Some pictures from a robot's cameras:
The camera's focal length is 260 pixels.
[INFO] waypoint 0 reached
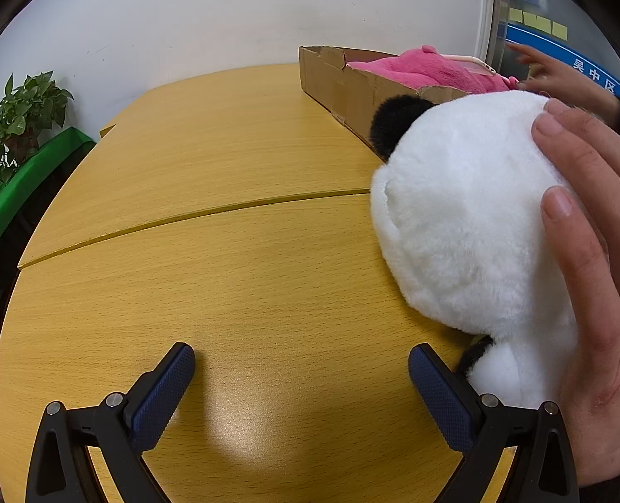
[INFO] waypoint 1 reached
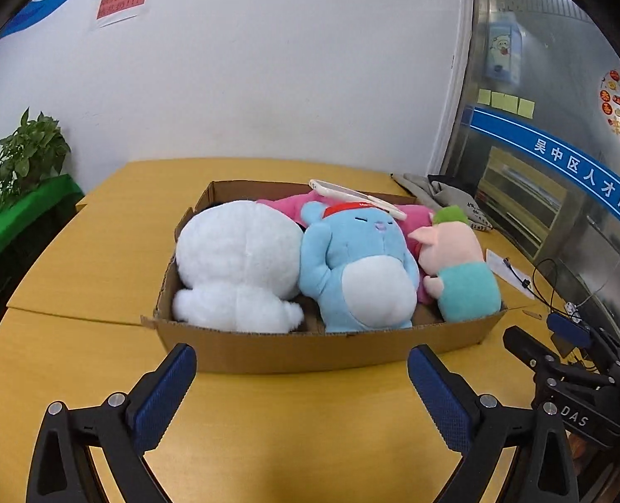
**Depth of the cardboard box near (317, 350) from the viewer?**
Looks like 22.3 centimeters.

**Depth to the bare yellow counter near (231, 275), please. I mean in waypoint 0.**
Its depth is about 16.6 centimeters.

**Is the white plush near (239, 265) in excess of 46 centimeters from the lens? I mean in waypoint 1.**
No

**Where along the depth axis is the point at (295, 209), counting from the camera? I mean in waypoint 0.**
Somewhere near 20.8 centimeters.

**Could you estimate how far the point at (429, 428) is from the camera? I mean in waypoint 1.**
Roughly 21.5 centimeters from the viewpoint.

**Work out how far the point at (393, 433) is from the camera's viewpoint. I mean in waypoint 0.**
I'd estimate 10.0 centimeters.

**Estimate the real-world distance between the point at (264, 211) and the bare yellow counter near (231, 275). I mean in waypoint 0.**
6.5 centimeters

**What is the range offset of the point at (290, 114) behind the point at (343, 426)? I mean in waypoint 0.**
by 24.4 centimeters

